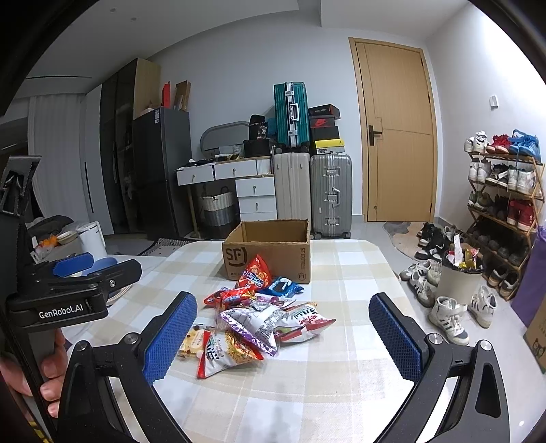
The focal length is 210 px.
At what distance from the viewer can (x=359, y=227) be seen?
7.803 feet

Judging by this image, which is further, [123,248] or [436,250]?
[123,248]

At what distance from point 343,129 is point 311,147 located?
0.58m

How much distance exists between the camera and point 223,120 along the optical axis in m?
2.21

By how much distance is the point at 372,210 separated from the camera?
2469 millimetres

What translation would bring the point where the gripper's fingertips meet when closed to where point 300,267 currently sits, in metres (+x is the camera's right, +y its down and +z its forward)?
(0.043, 0.040, 0.363)

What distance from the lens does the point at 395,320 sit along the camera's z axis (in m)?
0.08

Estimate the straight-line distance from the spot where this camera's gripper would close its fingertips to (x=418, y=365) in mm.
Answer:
91

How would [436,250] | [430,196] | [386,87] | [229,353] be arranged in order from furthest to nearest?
[430,196]
[386,87]
[436,250]
[229,353]

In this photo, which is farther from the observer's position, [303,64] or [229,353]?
[303,64]

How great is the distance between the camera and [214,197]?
6.823 feet

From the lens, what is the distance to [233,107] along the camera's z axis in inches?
84.56

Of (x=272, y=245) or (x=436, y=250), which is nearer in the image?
(x=272, y=245)

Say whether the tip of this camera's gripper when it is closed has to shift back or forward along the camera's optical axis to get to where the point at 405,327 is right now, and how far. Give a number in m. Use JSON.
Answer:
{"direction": "back", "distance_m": 0.057}

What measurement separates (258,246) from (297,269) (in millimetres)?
107

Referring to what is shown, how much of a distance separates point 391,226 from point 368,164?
81.5cm

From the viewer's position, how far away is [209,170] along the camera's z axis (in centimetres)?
196.1

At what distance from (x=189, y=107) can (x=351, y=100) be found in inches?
79.91

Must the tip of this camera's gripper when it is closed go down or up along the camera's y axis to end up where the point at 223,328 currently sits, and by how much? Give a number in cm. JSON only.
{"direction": "down", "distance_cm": 11.6}

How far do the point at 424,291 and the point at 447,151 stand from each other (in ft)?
6.57

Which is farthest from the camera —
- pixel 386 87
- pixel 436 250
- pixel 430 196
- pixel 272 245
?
pixel 430 196

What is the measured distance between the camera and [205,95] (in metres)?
2.10

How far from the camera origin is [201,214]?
2.33 meters

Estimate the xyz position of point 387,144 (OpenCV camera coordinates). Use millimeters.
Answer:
(1276, -1099, 2141)

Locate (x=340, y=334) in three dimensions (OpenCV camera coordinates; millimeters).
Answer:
(108, 184, 347)

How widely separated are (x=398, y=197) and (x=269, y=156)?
1668mm

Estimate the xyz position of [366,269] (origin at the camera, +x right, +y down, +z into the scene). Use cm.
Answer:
(23.8, 9.7, 55.2)
